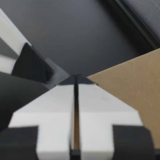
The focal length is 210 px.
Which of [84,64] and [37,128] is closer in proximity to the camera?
[37,128]

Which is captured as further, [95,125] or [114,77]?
[114,77]

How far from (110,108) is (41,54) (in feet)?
0.86

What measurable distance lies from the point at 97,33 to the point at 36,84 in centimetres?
13.2

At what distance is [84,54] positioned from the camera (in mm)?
330

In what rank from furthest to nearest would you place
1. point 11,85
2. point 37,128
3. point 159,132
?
1. point 11,85
2. point 159,132
3. point 37,128

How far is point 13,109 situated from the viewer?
0.915 feet

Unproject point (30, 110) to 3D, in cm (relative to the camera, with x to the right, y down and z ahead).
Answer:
(-1.7, 1.0, 7.1)

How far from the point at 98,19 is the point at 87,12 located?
0.077 ft

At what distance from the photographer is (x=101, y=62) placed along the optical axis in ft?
1.07

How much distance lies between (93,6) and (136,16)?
7.9 cm

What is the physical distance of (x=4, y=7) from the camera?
35.1 centimetres

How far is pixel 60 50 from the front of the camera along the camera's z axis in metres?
0.33

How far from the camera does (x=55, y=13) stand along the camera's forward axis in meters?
0.36

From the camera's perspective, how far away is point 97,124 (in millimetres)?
63

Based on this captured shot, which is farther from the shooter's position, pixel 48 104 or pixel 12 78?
pixel 12 78

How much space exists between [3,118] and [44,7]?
0.648ft

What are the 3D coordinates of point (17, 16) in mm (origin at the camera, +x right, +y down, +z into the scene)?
(-102, -104, 346)

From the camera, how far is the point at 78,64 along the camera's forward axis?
32.0cm

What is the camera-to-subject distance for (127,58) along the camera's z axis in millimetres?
336

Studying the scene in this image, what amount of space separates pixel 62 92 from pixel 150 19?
280 mm

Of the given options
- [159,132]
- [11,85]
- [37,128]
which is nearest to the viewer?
[37,128]

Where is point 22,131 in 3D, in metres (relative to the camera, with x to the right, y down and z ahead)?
(-0.016, 0.015, 0.060)
